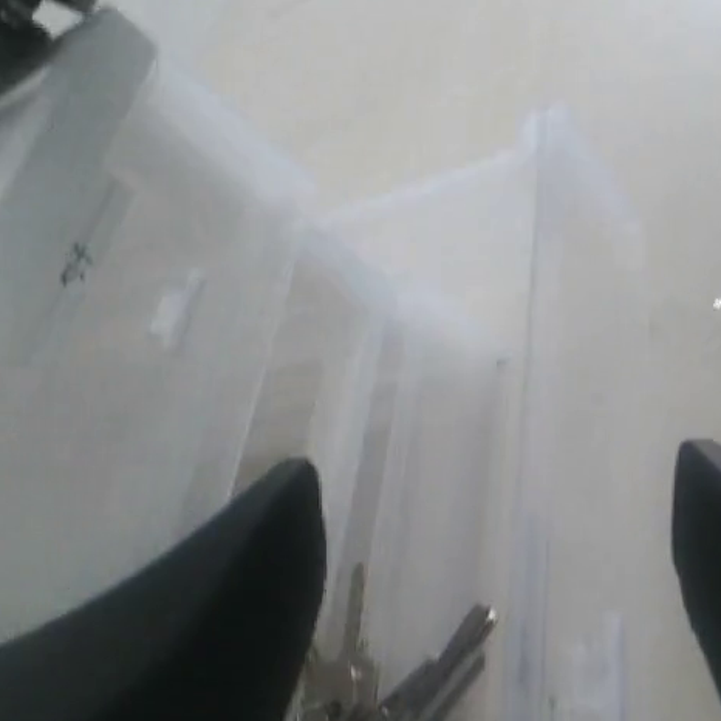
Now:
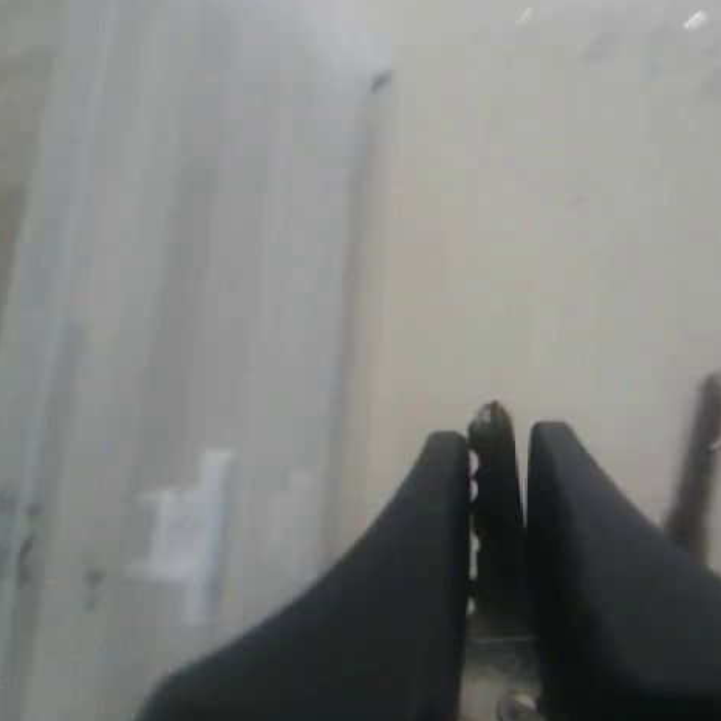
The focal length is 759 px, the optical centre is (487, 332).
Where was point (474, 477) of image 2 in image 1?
on the gripper
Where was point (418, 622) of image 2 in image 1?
on the gripper
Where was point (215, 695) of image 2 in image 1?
on the gripper
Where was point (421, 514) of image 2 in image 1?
on the gripper
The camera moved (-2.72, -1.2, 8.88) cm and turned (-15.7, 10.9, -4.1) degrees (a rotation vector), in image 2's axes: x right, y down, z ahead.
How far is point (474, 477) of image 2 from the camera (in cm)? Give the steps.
Match in image 1: it moves with the camera, so can't triangulate
Depth ≈ 10.8 cm
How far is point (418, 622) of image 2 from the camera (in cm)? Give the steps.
Match in image 1: it moves with the camera, so can't triangulate
Depth ≈ 6.9 cm
